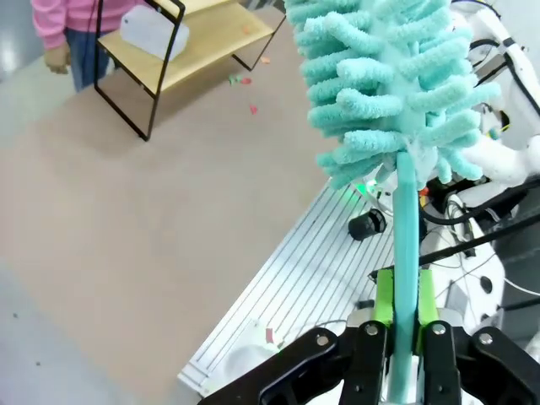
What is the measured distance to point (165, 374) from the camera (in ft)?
1.57

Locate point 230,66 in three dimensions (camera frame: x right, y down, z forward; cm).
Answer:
(-14.5, -48.4, 88.2)

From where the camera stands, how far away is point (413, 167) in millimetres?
116

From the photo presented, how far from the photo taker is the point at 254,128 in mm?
867

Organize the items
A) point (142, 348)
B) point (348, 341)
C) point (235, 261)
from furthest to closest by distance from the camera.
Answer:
point (235, 261) > point (142, 348) > point (348, 341)

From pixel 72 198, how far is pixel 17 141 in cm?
19.6

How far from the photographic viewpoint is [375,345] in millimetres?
95

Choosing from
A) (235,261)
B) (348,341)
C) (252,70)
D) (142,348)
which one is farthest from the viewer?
(252,70)

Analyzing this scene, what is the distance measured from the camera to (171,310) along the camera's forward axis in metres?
0.53

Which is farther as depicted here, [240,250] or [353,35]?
[240,250]

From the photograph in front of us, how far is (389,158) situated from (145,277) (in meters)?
0.52

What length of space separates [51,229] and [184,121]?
421 mm

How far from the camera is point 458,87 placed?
96 mm

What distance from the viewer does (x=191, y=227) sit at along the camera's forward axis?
2.066 feet

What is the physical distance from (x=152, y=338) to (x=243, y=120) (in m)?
0.63

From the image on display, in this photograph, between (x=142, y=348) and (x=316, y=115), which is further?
(x=142, y=348)

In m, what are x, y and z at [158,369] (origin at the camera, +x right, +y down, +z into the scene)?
(-0.212, 0.271, 0.474)

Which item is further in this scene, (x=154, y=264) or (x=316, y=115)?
(x=154, y=264)

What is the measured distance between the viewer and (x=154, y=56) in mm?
496

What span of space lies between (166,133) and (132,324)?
438 mm

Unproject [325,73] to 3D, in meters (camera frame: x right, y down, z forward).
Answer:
(0.023, -0.066, 0.128)

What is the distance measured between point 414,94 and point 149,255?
0.55 metres

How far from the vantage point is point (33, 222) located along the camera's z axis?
0.43 meters
